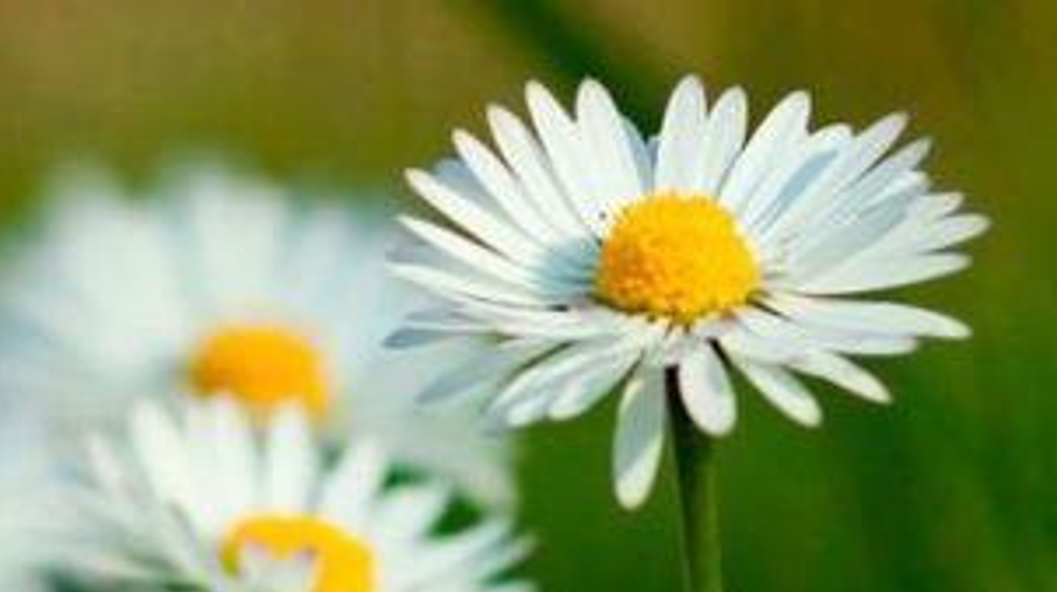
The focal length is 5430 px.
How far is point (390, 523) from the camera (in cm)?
28.8
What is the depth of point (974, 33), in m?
0.33
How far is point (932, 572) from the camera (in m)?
0.34
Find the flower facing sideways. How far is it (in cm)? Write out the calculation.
Position in the image: (677, 260)
Opposite edges: (404, 267), (978, 232)
Size in pixels = √((978 - 404)² + (267 - 232)²) = 575 px
Actual size ≈ 2.5 cm
Distance from the camera = focal length · actual size / size in pixels = 5430 · 2.5 / 575 = 23.6 cm
